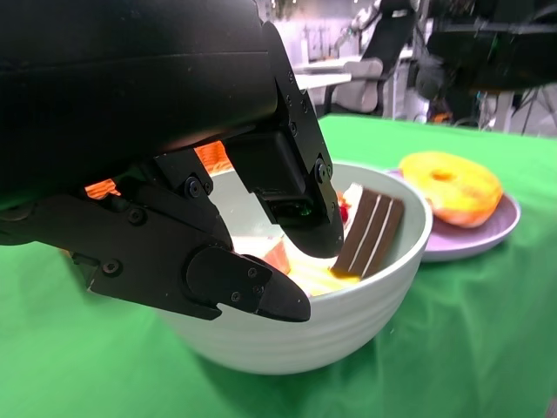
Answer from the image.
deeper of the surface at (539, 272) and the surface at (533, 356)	surface at (539, 272)
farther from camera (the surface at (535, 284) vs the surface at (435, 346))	surface at (535, 284)
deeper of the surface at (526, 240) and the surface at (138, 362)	surface at (526, 240)
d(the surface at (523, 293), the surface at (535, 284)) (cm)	2
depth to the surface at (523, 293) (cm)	28
